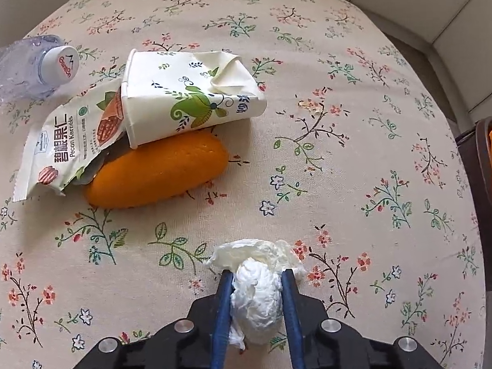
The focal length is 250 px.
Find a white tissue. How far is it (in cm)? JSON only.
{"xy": [257, 263], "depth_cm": 12.0}
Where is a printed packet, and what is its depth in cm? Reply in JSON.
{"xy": [88, 124], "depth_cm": 13.1}
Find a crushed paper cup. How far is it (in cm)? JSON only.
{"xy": [170, 92], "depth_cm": 10.9}
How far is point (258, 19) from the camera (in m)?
0.203
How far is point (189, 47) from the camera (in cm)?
17.4
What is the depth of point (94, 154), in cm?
12.5
